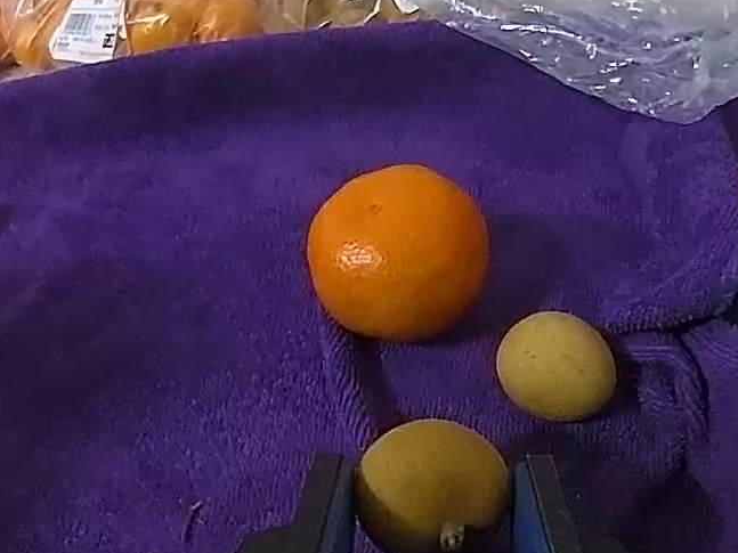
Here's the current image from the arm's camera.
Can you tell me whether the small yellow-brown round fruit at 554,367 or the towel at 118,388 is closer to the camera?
The small yellow-brown round fruit is closer to the camera.
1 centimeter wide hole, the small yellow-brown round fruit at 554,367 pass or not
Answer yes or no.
No.
